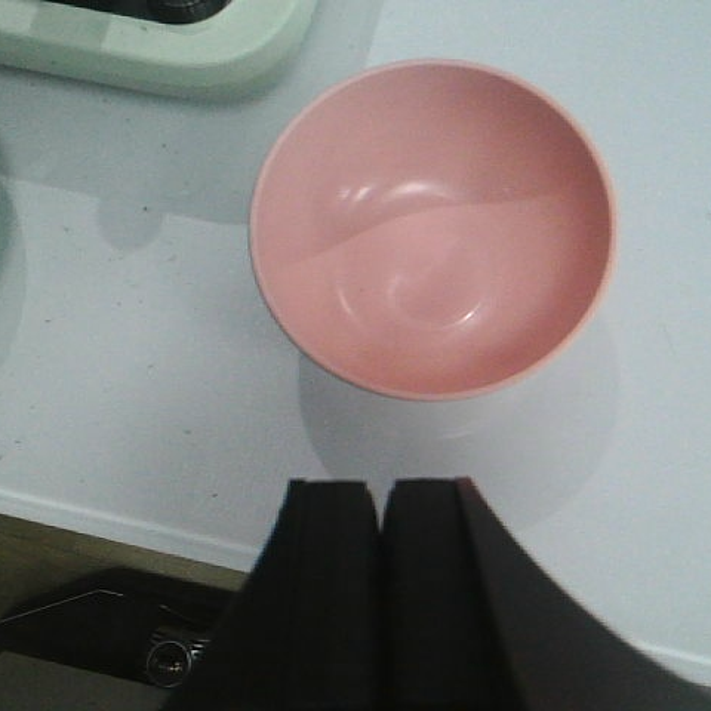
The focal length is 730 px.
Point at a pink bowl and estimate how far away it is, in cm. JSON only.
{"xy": [433, 225], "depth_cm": 31.8}
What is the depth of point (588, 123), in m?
0.339
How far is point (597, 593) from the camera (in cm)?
28.7
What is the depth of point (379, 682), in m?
0.074
